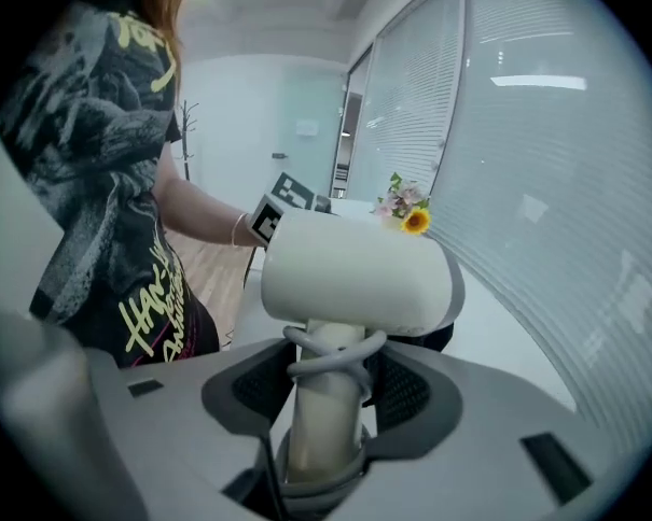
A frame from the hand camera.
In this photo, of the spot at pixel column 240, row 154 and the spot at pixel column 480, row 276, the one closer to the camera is the spot at pixel column 480, row 276.
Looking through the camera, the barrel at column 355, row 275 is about 3.4 inches away.
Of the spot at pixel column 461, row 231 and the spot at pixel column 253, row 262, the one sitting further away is the spot at pixel column 461, row 231.
